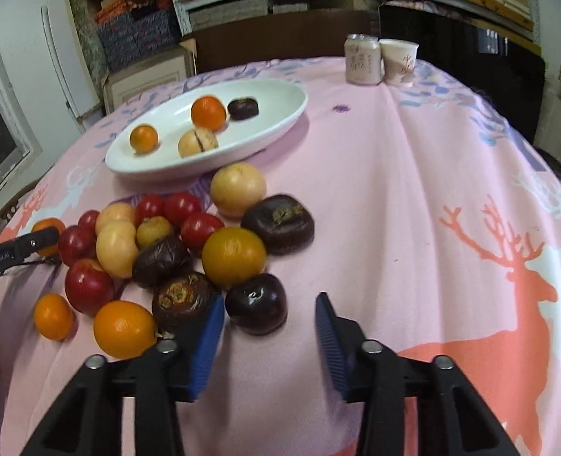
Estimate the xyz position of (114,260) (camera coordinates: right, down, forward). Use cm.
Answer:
(-11.1, 2.1, 14.1)

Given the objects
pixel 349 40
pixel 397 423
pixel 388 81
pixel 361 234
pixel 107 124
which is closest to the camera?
pixel 397 423

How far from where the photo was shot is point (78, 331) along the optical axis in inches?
5.30

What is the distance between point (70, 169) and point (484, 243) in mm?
551

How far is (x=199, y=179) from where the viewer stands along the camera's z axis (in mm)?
229

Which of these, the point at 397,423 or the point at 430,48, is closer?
the point at 397,423

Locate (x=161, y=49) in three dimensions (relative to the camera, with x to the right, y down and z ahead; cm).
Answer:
(-64.6, -100.3, 102.1)

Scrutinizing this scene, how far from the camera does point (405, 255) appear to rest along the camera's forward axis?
0.14 m

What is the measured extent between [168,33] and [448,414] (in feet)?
5.15

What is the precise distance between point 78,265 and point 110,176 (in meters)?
0.19

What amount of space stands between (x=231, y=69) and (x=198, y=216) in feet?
1.79

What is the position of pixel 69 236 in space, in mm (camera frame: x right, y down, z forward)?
(-178, 6, 157)

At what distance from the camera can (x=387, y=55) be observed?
329mm

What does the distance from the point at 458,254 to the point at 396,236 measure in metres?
0.05

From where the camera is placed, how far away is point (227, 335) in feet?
0.43

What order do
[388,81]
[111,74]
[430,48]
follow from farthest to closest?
[430,48]
[111,74]
[388,81]

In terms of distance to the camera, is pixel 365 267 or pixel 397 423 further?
pixel 365 267

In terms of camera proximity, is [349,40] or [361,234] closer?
[361,234]

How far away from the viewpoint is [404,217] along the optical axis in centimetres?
15.9

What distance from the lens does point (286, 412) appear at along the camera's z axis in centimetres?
9.4

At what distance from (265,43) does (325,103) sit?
35.43 inches

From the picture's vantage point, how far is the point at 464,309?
0.11 m

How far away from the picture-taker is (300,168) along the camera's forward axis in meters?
0.22
